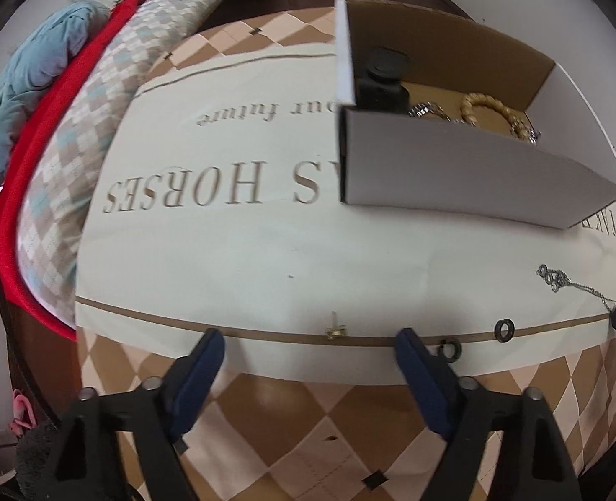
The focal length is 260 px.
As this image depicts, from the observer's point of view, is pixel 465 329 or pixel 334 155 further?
pixel 334 155

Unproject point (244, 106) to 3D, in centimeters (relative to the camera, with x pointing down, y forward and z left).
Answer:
(-10.9, 16.9, 4.8)

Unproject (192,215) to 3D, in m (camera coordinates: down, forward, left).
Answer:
(-0.022, 0.148, 0.072)

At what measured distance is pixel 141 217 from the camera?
153 millimetres

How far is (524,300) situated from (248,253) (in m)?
0.166

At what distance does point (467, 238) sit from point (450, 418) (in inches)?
3.98

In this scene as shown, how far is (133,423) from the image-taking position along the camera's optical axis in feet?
0.155

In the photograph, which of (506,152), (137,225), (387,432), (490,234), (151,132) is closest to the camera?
(506,152)

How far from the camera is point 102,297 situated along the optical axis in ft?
0.463

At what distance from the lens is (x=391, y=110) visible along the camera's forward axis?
0.116 meters

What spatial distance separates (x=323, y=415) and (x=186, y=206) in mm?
146

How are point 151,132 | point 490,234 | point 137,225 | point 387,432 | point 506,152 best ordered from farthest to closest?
1. point 151,132
2. point 137,225
3. point 490,234
4. point 387,432
5. point 506,152

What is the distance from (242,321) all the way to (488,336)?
0.135 metres

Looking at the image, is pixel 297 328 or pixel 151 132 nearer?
pixel 297 328

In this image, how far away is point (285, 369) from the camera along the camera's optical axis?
0.119 metres

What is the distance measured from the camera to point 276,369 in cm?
11.9

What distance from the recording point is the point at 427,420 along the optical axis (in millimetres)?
66

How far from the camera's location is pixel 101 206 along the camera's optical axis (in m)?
0.164

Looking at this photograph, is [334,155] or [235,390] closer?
[235,390]

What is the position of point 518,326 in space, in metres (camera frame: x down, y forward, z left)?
(0.043, 0.108, -0.123)

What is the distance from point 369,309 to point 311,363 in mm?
39

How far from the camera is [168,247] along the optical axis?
0.144 metres

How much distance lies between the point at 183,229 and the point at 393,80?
0.471 feet
